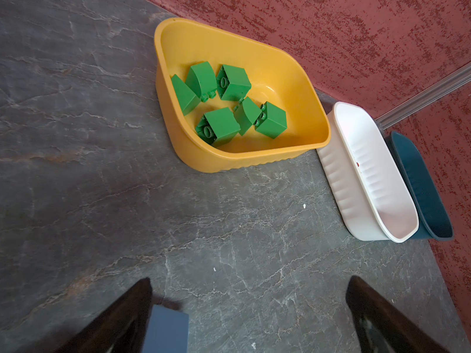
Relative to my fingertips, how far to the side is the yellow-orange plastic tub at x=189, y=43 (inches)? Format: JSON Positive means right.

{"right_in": -2.7}

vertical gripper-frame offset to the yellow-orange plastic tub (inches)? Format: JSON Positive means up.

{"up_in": 4.5}

